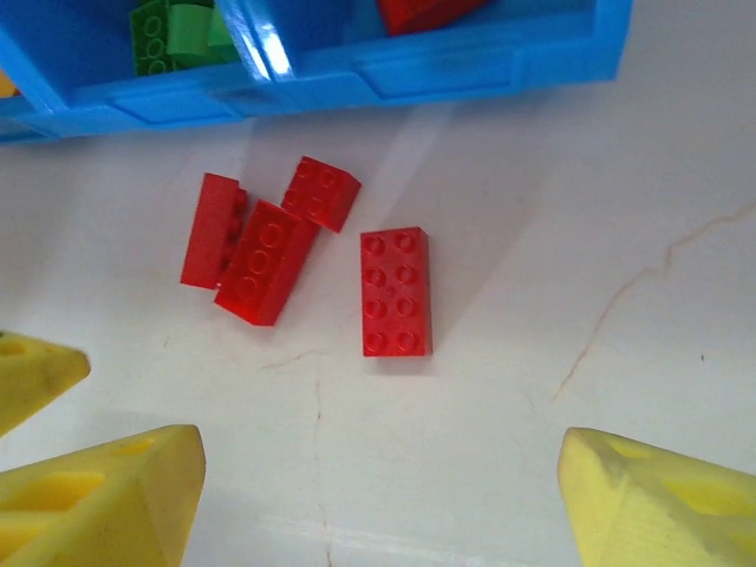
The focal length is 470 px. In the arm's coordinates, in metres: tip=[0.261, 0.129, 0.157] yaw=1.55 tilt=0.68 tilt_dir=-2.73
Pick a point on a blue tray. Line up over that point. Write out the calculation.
Blue tray: pixel (473, 65)
Where the gripper would land: (475, 391)
Offset right in the image ≈ 0.008 m
Offset up in the image ≈ 0.142 m
Image right, in the arm's axes = (cos(yaw), sin(yaw)) = (cos(1.55), sin(1.55)) = (0.021, 1.000)
Image up, in the arm's axes = (-sin(yaw), cos(yaw)) = (-1.000, 0.021)
Move = offset right * image right + offset up * image up = 0.008 * (0.021, 1.000) + 0.142 * (-1.000, 0.021) = (-0.142, 0.011) m
Goal = tip + move = (0.261, 0.129) + (-0.142, 0.011) = (0.119, 0.140) m
Distance to move = sqrt((-0.142)^2 + 0.011^2) = 0.142 m
Lined up before the move (within 0.02 m)? 0.142 >= 0.02, so no
